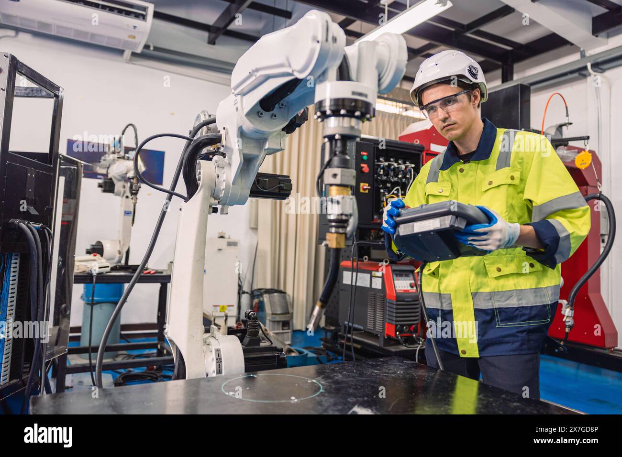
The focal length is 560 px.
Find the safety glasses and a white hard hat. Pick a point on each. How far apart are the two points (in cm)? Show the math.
Safety glasses: at (443, 105), depth ≈ 223.1 cm
White hard hat: at (446, 72), depth ≈ 216.5 cm
Gap across the image ≈ 11.1 cm
Depth gap = 223.1 - 216.5 = 6.6 cm
Straight-line distance = √(gap across the image² + depth gap²) = √(11.1² + 6.6²) = 12.9 cm
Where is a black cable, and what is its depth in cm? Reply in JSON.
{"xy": [145, 257], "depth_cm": 184.9}
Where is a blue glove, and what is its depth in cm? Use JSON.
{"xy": [489, 233], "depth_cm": 184.0}
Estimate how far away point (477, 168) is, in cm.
222.8
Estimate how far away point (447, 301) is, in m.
2.21
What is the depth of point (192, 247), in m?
1.80
